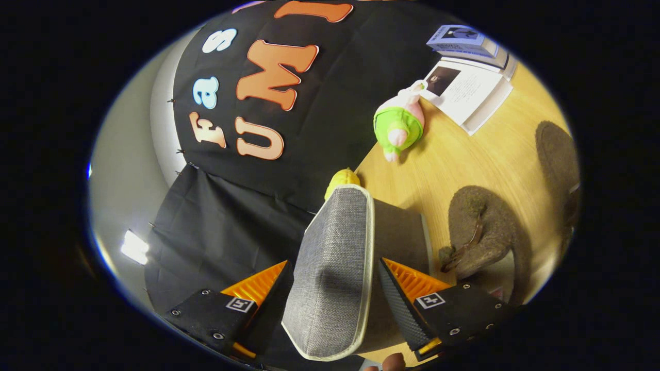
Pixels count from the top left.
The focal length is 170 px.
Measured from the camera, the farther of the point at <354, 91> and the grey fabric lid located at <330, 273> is the point at <354, 91>.
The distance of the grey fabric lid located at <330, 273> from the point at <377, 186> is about 38.7 cm.
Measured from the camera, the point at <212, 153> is 89.9 cm away.
